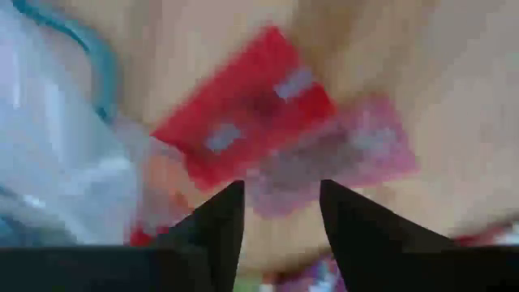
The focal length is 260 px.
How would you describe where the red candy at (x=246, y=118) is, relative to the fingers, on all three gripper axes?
1.9cm to the left; 1.7cm up; 6.2cm forward.
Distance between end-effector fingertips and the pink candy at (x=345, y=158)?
Roughly 7.1cm.
